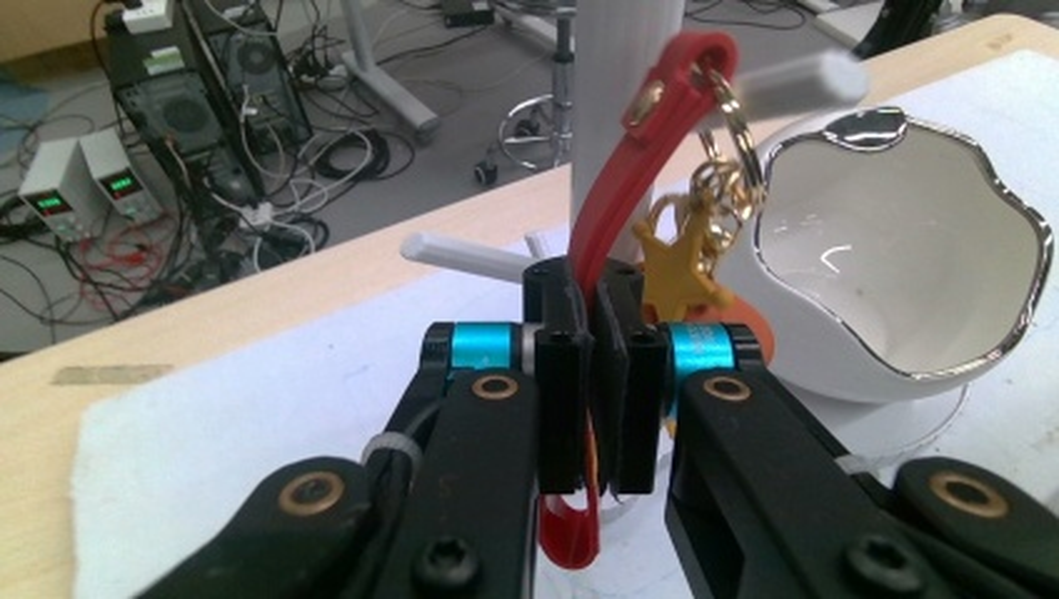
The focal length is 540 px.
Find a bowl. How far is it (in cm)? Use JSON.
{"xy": [892, 263], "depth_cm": 27.6}
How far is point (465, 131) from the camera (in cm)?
155.4
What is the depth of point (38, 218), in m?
1.362
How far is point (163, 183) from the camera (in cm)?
137.0
